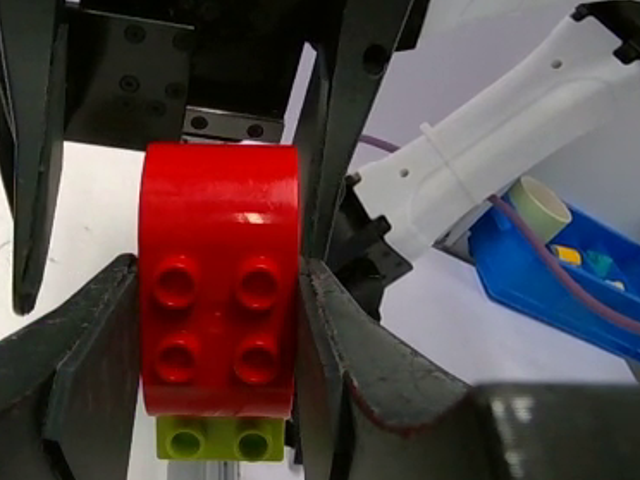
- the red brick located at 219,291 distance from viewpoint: 133 millimeters
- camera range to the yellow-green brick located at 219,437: 157 millimeters
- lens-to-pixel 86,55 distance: 200 millimeters
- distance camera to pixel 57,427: 74 millimeters
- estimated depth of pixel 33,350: 87 millimeters
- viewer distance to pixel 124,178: 606 millimeters
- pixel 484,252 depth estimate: 876 millimeters
